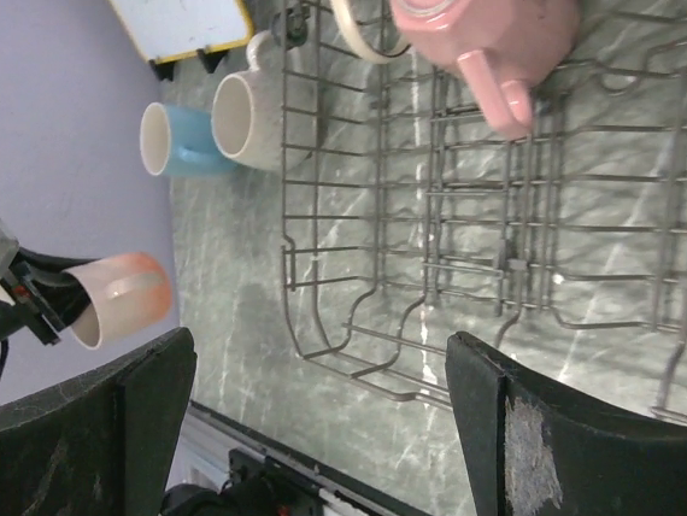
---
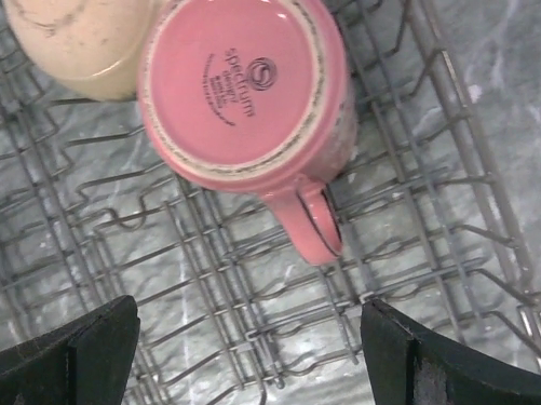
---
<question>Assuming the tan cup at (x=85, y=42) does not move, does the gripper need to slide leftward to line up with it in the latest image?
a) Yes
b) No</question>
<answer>a)</answer>
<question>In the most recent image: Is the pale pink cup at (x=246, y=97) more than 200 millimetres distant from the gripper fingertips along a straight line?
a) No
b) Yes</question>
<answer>a)</answer>
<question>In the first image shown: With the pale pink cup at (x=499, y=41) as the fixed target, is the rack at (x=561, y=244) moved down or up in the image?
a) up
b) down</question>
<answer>a)</answer>
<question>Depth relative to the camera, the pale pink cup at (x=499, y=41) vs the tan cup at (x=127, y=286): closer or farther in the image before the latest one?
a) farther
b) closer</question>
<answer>b)</answer>
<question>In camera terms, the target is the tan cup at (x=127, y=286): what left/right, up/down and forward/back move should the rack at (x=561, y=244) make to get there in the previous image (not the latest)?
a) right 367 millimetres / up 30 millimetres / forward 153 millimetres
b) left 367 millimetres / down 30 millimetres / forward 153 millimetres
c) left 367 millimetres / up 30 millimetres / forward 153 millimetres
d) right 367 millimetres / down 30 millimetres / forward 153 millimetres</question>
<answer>b)</answer>
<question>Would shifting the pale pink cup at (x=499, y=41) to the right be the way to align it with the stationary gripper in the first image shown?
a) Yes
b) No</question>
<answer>b)</answer>
